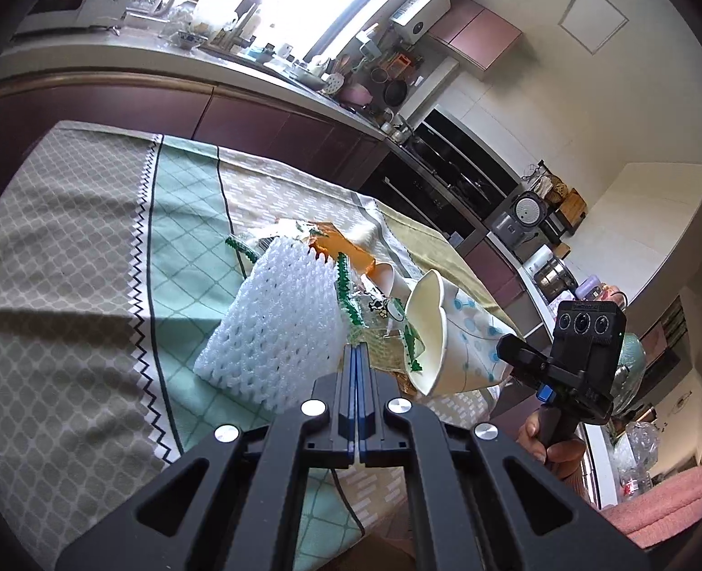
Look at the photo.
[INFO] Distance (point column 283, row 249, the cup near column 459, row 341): 131 mm
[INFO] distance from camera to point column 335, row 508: 131 mm
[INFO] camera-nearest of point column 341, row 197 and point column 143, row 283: point column 143, row 283
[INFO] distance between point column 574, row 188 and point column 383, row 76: 1807 mm
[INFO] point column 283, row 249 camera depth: 190 mm
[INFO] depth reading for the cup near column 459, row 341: 158 mm
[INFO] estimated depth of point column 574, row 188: 1639 mm
